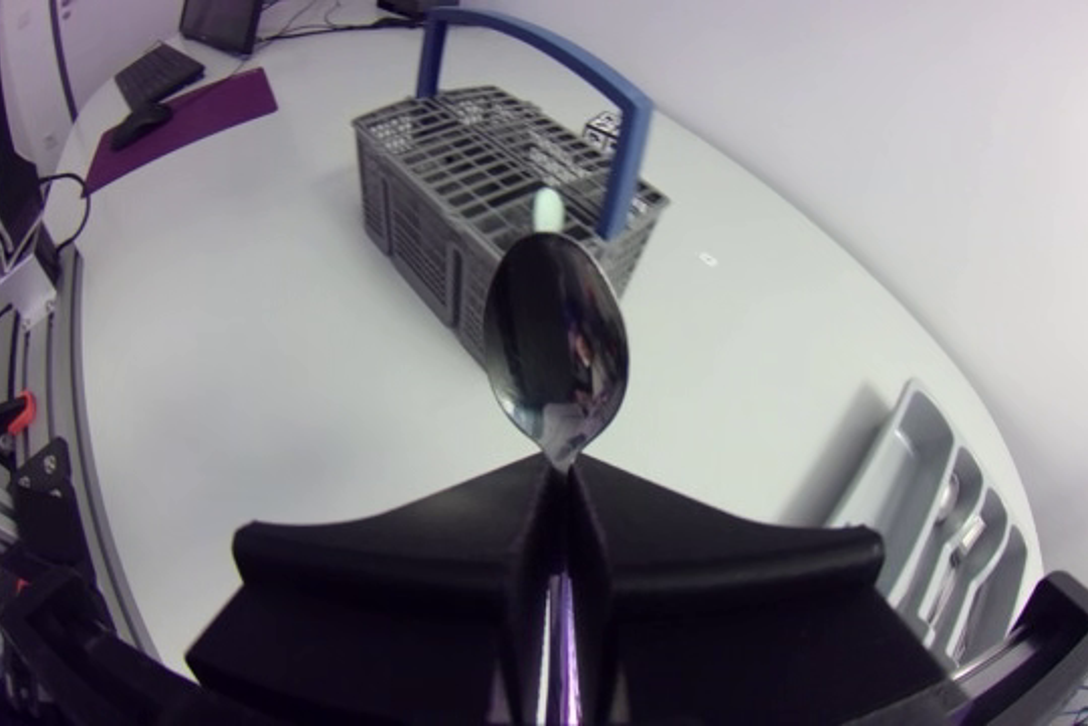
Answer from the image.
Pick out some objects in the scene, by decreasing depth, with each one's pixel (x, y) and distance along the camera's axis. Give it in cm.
- purple mouse pad: [230, 101], 51.7 cm
- gray dishwasher cutlery basket: [450, 182], 27.8 cm

